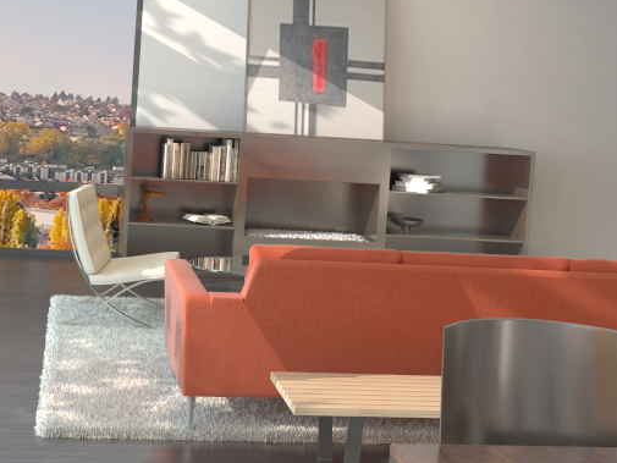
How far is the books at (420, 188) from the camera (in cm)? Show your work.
Endpoints: (393, 187), (442, 188)
Real span ~ 41.9 cm
Span in pixels = sqrt((442 - 393)**2 + (188 - 187)**2) = 49 px
Focal length ~ 1080 px
Depth = focal length * real span / span in pixels = 1080 * 41.9 / 49 = 923.5 cm
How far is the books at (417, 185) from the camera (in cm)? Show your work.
Endpoints: (395, 183), (442, 188)
Real span ~ 39.8 cm
Span in pixels = sqrt((442 - 395)**2 + (188 - 183)**2) = 47 px
Depth = focal length * real span / span in pixels = 1080 * 39.8 / 47 = 914.6 cm
